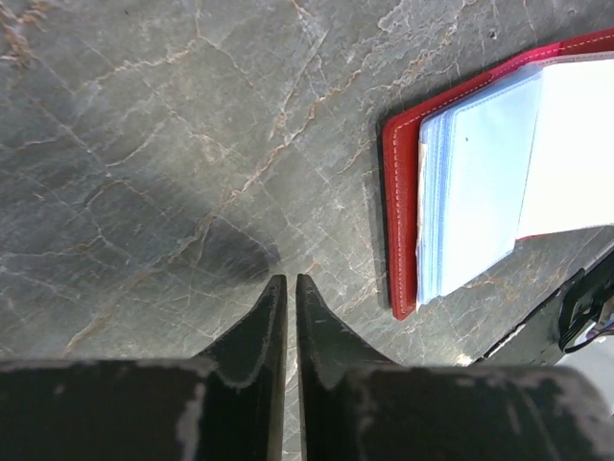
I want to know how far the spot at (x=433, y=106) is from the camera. 0.154 m
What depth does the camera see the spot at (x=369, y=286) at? 0.190 m
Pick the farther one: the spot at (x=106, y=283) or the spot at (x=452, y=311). The spot at (x=452, y=311)
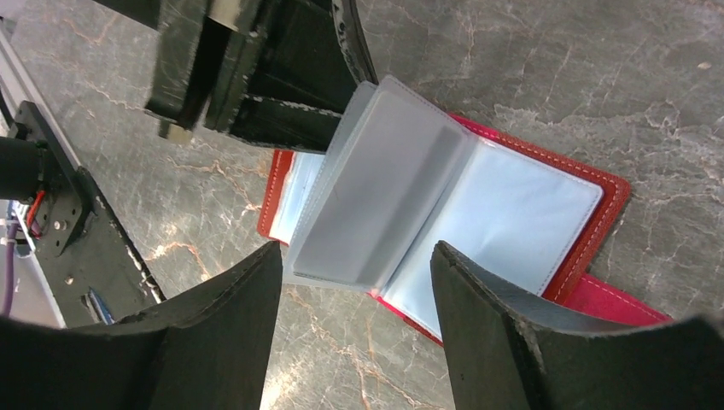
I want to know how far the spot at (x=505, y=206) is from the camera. 0.167 m
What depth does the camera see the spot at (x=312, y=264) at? 0.161 m
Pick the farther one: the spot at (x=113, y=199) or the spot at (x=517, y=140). The spot at (x=113, y=199)
